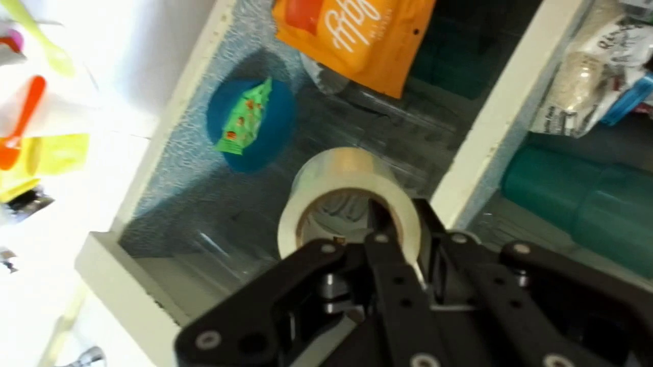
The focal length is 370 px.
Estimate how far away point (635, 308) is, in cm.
9.3
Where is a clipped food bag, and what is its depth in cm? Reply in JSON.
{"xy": [359, 36], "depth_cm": 39.5}
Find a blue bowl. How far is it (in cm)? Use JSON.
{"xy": [264, 149], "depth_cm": 47.6}
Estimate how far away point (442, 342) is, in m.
0.07
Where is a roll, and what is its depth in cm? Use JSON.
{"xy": [345, 177], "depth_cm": 15.2}
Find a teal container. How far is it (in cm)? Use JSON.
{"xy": [590, 197], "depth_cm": 32.0}
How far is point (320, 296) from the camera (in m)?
0.12
